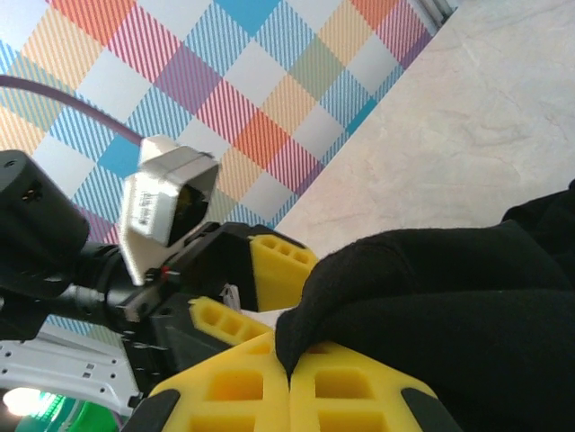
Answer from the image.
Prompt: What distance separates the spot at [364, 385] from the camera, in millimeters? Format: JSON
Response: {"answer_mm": 68}

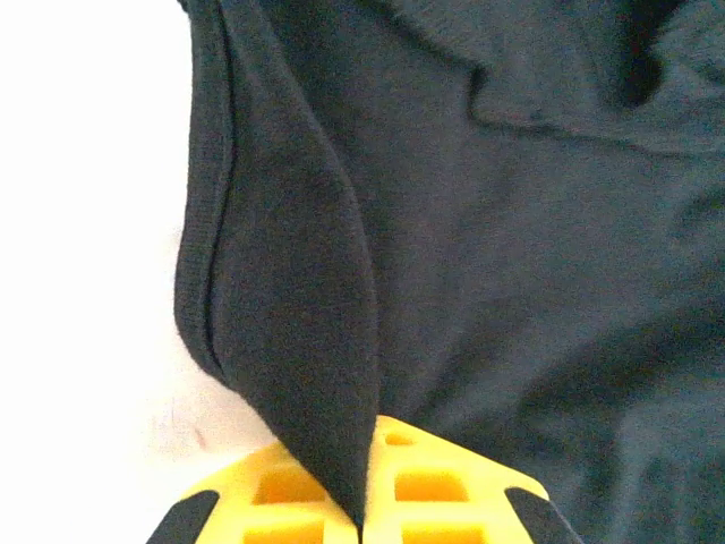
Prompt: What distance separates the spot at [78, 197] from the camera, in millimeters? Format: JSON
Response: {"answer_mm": 83}

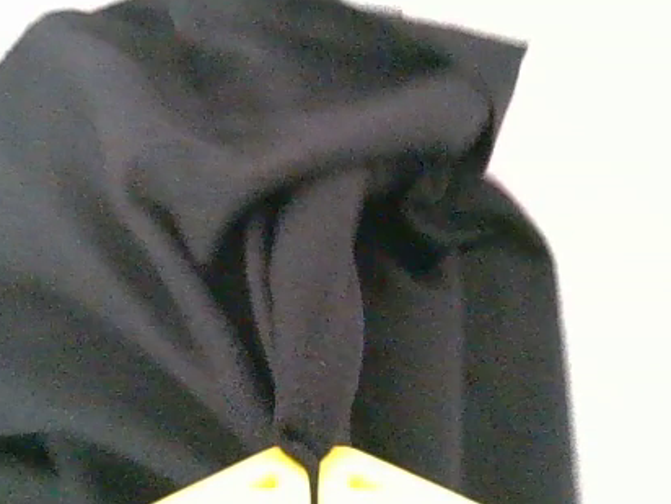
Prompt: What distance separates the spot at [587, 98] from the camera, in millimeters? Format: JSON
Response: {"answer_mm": 231}

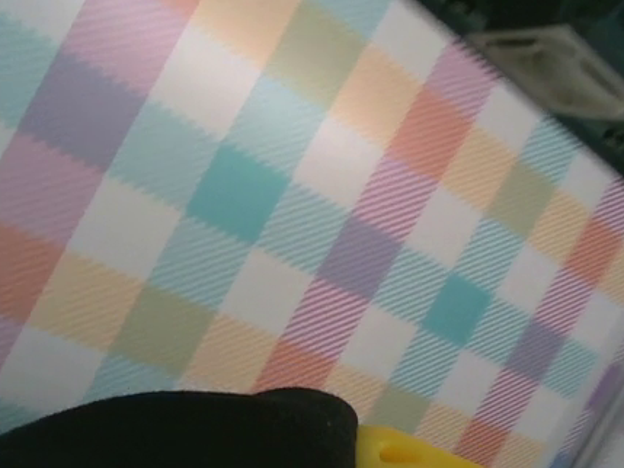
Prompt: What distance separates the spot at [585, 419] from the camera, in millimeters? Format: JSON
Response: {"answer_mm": 928}

